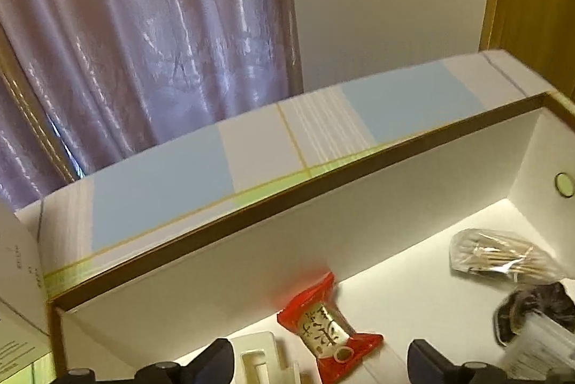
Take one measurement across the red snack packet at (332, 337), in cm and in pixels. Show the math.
True size ~ 6.1 cm
Endpoints: (298, 294), (355, 365)
Size in pixels = sqrt((355 - 298)**2 + (365 - 294)**2) = 91 px
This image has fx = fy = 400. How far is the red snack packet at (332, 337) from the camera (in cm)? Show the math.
Distance = focal length * true size / size in pixels = 400 * 6.1 / 91 = 26.8 cm
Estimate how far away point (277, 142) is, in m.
0.39
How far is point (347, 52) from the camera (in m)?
0.91
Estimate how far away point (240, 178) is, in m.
0.36
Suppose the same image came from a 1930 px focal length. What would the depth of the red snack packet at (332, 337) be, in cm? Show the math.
Distance = focal length * true size / size in pixels = 1930 * 6.1 / 91 = 129.4 cm
